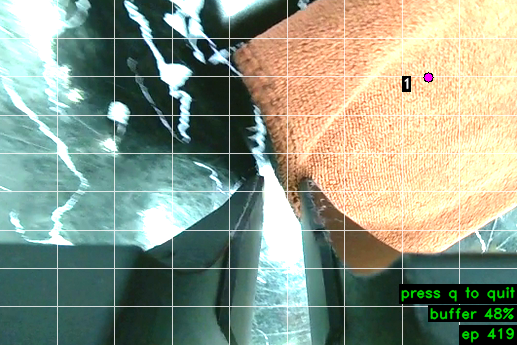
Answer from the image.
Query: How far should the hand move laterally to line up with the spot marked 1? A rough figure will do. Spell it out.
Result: Right: six centimetres
